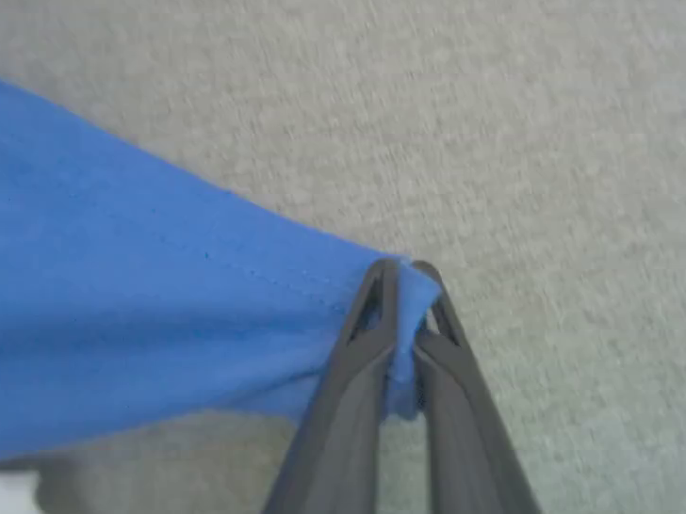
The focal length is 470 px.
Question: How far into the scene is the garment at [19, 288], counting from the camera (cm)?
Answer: Depth: 11.5 cm.

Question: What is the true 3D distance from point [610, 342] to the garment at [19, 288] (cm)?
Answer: Best guess: 14.1 cm.

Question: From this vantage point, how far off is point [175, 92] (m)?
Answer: Somewhere near 0.124 m.

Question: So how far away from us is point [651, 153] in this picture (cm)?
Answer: Maybe 11.6 cm.

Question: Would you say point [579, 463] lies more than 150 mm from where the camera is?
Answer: No.

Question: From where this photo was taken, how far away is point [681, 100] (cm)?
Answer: It's roughly 11.8 cm from the lens.

